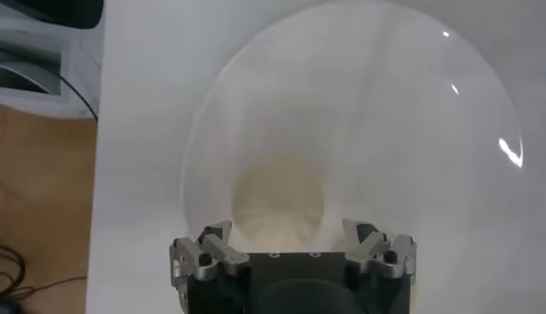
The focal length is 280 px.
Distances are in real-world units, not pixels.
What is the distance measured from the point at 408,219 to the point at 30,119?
111.7cm

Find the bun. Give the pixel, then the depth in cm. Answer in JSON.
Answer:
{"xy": [281, 200], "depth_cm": 24.8}

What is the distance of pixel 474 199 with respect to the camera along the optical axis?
0.888 feet

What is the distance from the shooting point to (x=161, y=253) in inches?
9.49

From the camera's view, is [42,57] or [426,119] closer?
[426,119]

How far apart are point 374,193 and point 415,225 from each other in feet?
0.173

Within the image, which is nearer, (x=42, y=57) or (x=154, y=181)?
(x=154, y=181)

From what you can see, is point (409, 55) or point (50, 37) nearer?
point (409, 55)

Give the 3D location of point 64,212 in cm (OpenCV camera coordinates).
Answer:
(-69.3, 16.4, 91.5)

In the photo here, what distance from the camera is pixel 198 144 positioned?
0.745 ft

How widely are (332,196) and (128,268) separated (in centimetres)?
18.8

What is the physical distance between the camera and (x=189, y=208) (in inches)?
9.04

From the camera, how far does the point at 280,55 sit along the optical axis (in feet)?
0.749

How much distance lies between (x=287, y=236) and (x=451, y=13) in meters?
0.263

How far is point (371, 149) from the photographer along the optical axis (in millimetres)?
257

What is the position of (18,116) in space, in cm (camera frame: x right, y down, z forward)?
(-81.5, -14.5, 88.3)

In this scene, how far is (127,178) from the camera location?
0.236m

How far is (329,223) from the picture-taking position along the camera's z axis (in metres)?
0.255
